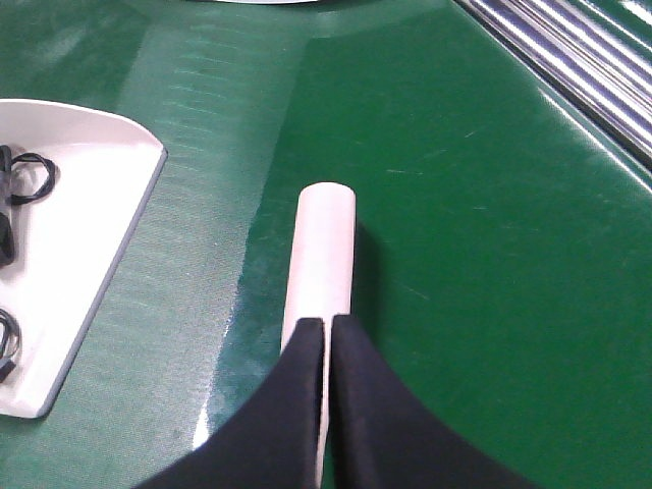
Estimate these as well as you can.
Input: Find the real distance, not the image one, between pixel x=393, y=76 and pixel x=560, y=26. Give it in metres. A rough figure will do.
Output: 0.17 m
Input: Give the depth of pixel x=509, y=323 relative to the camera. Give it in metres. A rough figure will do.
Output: 0.34 m
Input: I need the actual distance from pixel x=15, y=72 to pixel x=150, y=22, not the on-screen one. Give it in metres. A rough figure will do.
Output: 0.14 m
